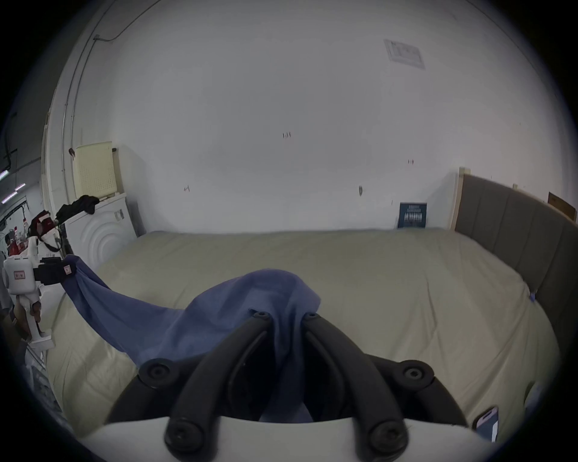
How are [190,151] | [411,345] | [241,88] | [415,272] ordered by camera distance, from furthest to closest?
[190,151] → [241,88] → [415,272] → [411,345]

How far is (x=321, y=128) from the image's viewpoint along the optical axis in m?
0.686

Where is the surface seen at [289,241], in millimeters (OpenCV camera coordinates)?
(2, 41, 729)

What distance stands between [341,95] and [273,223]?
0.739 m

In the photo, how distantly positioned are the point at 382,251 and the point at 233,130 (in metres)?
0.876

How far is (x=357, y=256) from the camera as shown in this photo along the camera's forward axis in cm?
56.5

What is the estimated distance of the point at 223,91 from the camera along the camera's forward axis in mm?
654

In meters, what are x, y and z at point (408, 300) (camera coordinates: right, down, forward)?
(0.300, 0.174, 0.340)

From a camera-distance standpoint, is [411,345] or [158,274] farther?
[158,274]

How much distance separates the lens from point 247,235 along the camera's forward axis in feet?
2.724

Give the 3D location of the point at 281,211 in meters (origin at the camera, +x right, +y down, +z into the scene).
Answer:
(-0.037, -0.104, 0.874)

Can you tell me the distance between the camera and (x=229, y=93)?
65.9 centimetres

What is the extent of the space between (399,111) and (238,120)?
2.603 ft

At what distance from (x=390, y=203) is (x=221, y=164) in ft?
2.964

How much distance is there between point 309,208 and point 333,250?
0.989 ft

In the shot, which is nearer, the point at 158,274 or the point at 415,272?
the point at 415,272

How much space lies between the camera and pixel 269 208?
87.8 cm

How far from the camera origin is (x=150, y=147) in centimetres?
82.4

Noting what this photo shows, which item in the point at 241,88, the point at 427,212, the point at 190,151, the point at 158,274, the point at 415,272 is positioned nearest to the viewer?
the point at 415,272

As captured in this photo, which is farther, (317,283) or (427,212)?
(427,212)

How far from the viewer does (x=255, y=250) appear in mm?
677

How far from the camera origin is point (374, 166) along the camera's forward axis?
0.714 metres

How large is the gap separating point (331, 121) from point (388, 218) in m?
0.566
